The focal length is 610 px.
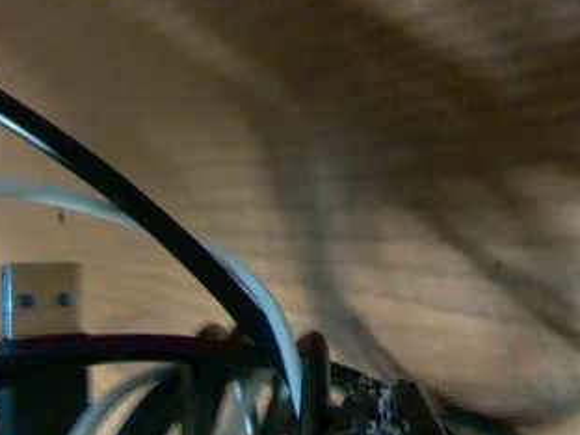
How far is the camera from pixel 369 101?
11.6 centimetres

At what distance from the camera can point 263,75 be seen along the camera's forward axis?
0.133 m

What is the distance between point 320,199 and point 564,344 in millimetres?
62

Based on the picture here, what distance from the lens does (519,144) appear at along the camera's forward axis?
0.323ft

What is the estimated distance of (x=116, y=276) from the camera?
0.841 ft

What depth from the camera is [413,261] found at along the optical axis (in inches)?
5.15

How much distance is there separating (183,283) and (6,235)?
0.493 feet

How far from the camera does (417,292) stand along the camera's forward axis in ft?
0.444

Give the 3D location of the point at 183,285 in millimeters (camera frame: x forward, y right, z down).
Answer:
(219, -37, 24)

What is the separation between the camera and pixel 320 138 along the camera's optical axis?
5.17 inches

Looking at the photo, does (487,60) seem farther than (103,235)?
No

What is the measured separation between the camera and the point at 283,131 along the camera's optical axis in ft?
0.453

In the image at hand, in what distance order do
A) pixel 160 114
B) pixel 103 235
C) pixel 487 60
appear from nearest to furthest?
pixel 487 60 → pixel 160 114 → pixel 103 235

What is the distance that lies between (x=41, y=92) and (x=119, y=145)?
0.040 metres

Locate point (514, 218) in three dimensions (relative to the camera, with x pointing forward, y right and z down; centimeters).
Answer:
(10.7, 4.1, 0.0)

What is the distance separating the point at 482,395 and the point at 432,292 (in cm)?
3.0

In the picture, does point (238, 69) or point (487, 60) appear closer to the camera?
point (487, 60)

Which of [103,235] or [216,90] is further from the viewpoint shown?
[103,235]

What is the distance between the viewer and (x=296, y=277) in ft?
0.544

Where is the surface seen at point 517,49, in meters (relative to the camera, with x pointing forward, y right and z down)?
(0.090, 0.035, -0.026)

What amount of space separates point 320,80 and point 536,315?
64 mm

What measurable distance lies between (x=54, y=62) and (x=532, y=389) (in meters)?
0.165

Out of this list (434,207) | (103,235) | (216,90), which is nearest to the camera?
(434,207)
